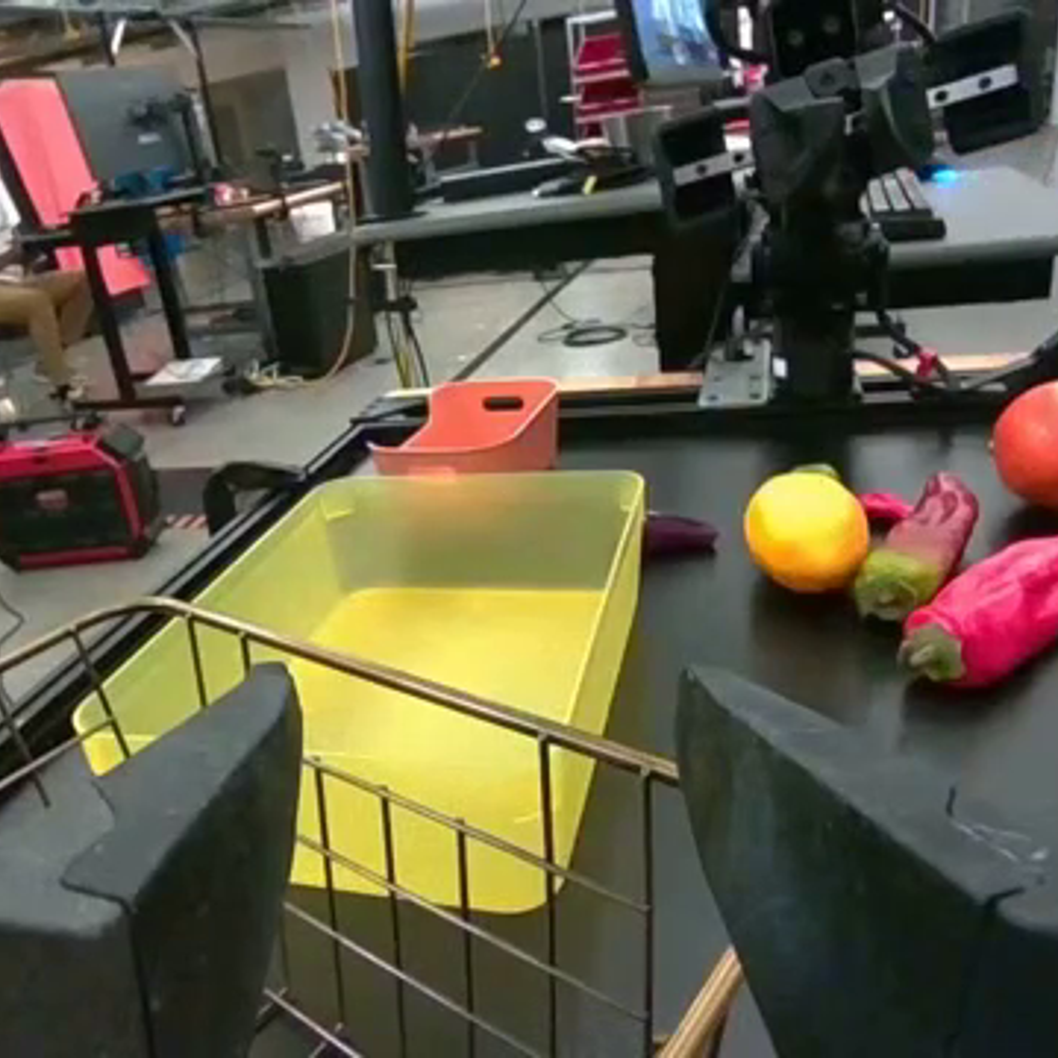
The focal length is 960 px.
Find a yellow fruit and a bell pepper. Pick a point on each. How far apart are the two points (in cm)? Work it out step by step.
Yellow fruit: at (803, 518), depth ≈ 46.1 cm
Bell pepper: at (1015, 601), depth ≈ 39.6 cm
Offset across the image ≈ 7.2 cm
Depth offset = 46.1 - 39.6 = 6.5 cm
Total distance = sqrt(offset across the image^2 + depth offset^2) = sqrt(7.2^2 + 6.5^2) = 9.7 cm
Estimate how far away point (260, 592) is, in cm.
47.7
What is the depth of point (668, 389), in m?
0.784
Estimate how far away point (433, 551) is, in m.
0.545
